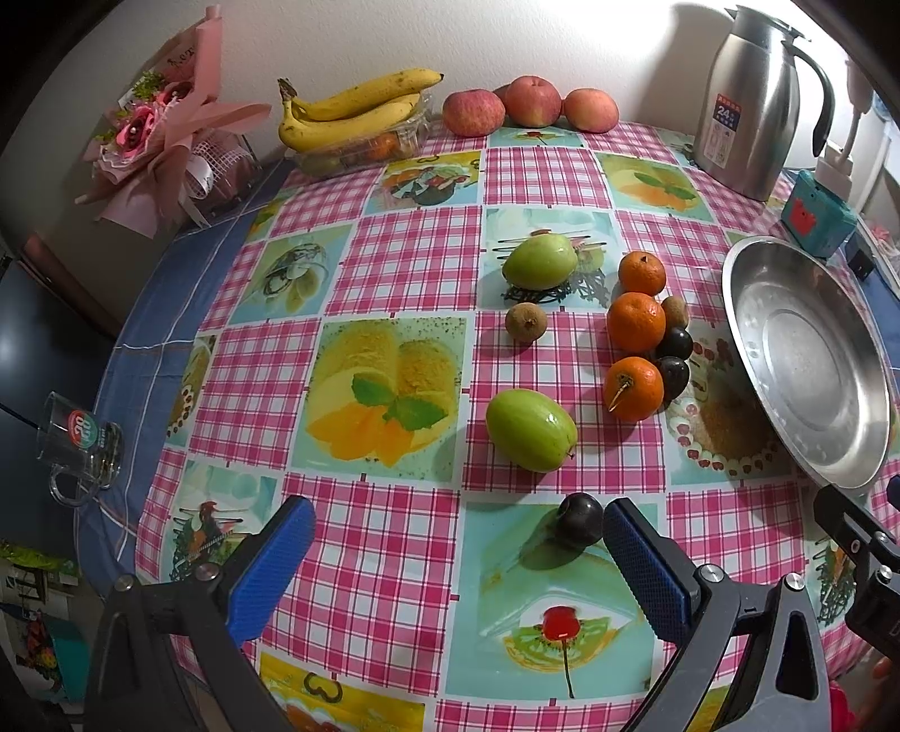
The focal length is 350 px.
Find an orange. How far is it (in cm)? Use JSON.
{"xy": [633, 387], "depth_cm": 17.1}
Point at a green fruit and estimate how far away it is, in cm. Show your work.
Location: (529, 428)
Opposite edges: (489, 402), (568, 454)
Apparent size = sqrt((568 - 489)^2 + (454 - 402)^2) = 95 px
Real size ≈ 4.9 cm
Depth = focal length * real size / apparent size = 350 * 4.9 / 95 = 18.1 cm
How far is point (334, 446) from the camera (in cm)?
21.9
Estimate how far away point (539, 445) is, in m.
0.166
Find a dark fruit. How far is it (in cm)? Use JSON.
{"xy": [676, 374], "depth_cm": 17.9}
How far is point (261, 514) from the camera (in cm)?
20.5
